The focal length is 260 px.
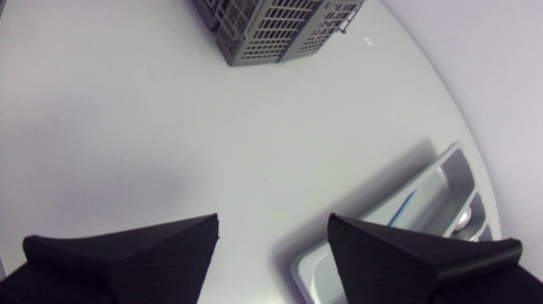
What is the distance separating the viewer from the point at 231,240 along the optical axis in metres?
0.208

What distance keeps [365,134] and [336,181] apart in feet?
0.310

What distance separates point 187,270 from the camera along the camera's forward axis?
8.1 centimetres

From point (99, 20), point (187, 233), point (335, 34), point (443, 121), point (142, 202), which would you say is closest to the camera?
point (187, 233)

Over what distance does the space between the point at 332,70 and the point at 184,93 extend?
0.217 meters

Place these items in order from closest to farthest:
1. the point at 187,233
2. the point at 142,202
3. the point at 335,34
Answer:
the point at 187,233 → the point at 142,202 → the point at 335,34

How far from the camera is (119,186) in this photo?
0.185 meters

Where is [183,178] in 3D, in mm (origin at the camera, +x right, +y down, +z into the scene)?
(-76, 23, 212)

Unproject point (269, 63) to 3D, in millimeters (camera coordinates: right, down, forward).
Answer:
(-3, -111, 307)

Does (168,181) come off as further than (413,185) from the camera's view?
No

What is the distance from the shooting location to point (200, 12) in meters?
0.295

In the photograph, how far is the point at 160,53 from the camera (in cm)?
24.8

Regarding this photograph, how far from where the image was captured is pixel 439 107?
485 mm

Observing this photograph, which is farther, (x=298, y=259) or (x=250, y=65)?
(x=250, y=65)

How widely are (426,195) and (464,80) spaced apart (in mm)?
423

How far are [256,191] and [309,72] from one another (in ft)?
0.605

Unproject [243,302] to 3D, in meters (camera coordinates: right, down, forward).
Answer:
(-0.024, 0.128, 0.190)

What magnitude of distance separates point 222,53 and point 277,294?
264 mm

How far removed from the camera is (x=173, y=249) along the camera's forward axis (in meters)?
0.072

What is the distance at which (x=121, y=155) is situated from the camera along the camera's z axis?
19.5 centimetres

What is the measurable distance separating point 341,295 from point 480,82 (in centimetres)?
63.4

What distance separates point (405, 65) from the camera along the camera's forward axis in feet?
1.582

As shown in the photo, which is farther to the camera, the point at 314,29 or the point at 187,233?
the point at 314,29
